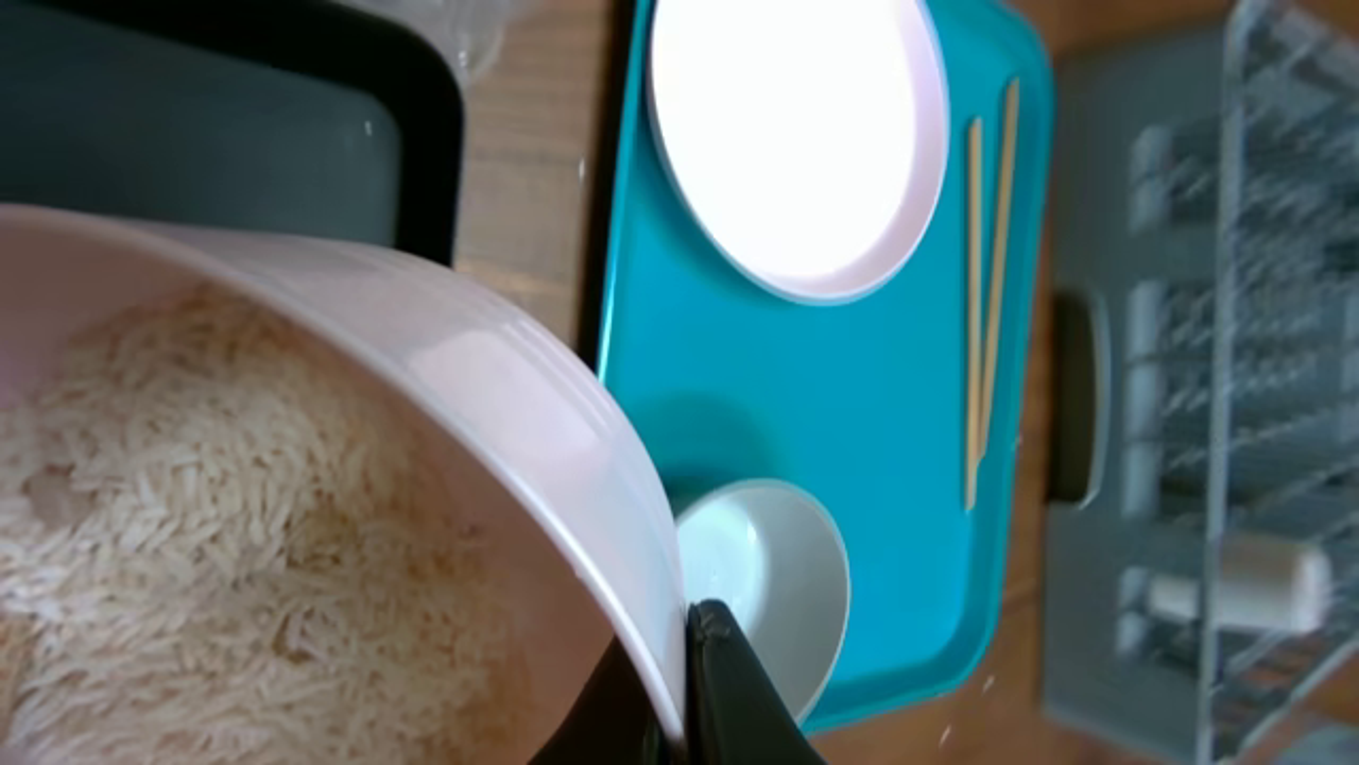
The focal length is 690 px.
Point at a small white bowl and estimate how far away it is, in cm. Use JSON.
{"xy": [761, 545], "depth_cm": 33.6}
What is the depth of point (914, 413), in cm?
40.5
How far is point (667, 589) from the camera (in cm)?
8.4
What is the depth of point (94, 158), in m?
0.20
